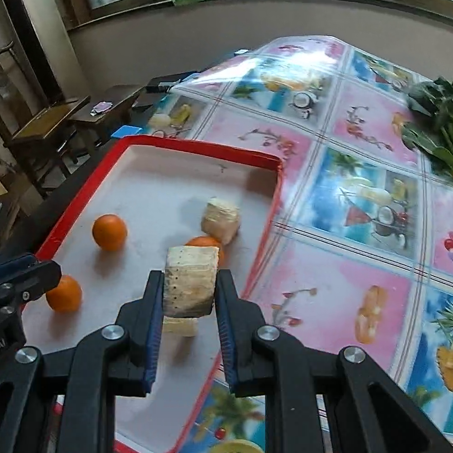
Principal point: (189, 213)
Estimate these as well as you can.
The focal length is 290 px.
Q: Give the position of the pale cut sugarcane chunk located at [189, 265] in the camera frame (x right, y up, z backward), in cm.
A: (0.1, -2.2, -10.6)
